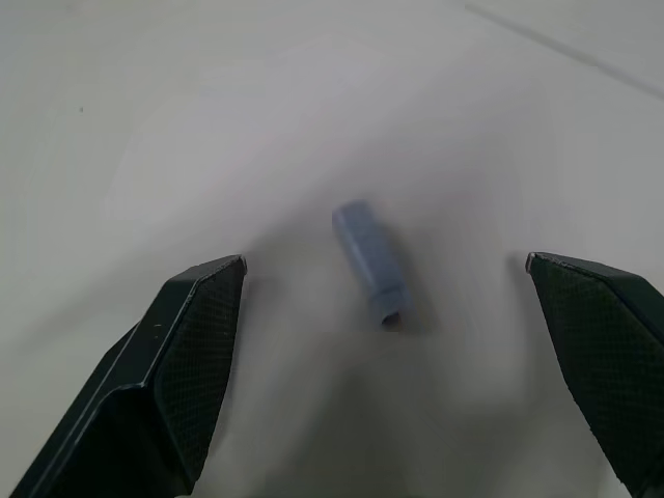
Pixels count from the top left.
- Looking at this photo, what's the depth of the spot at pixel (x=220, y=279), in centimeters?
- Roughly 8.3 centimeters.
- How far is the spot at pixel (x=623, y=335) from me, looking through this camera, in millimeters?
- Roughly 67 millimeters.
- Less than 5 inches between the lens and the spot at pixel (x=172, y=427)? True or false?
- True.
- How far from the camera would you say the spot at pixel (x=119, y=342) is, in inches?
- Roughly 2.5 inches.
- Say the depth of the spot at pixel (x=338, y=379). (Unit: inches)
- Roughly 3.9 inches.
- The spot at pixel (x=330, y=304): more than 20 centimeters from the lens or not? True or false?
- False.
